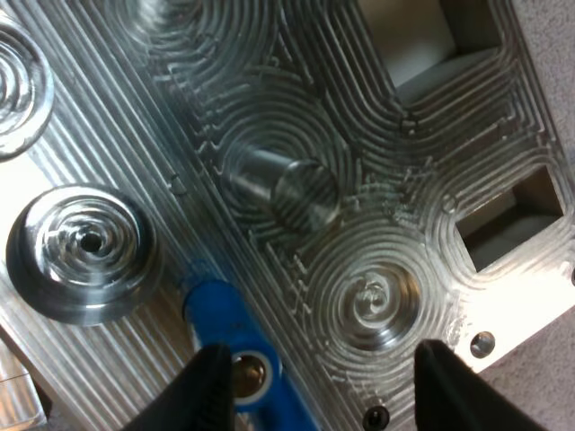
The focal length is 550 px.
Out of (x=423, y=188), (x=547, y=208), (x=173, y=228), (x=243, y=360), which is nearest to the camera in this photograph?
(x=243, y=360)

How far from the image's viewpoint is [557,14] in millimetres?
248

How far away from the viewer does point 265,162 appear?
0.477 feet

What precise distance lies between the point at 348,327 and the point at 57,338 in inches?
3.51

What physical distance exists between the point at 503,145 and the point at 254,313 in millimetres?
101

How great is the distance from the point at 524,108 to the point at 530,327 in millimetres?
81

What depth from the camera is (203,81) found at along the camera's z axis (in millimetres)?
153

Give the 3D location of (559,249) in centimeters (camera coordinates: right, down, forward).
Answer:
(9.7, 0.9, 20.2)

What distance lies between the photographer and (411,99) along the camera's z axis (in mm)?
176

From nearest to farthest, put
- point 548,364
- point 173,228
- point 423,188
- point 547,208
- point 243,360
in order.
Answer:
point 243,360, point 173,228, point 423,188, point 547,208, point 548,364

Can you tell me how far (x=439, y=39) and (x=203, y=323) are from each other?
0.417ft

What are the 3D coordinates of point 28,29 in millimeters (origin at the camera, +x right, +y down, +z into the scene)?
(-67, -49, 139)

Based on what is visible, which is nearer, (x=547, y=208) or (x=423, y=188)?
(x=423, y=188)

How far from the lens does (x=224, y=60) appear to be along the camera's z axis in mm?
154

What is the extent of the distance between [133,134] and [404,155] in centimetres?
8.3

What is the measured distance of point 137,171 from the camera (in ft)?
0.50

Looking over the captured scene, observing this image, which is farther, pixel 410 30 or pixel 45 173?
pixel 410 30

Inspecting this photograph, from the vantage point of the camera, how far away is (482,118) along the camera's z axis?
0.18m

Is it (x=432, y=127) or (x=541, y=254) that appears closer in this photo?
(x=432, y=127)

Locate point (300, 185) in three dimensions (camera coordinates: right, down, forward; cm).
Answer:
(0.1, -0.9, 12.2)

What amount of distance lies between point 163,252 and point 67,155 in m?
0.04

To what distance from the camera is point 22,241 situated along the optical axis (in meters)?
0.15

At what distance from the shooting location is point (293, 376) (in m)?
0.18
